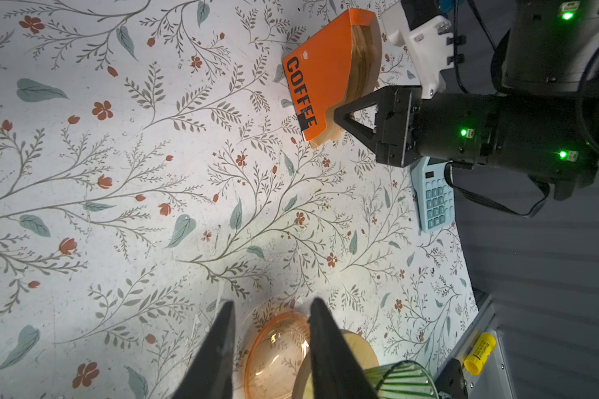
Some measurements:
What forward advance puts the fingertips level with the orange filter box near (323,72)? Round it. 27 cm.
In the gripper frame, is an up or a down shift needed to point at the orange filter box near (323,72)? Up.
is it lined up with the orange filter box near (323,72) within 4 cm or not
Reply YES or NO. NO.
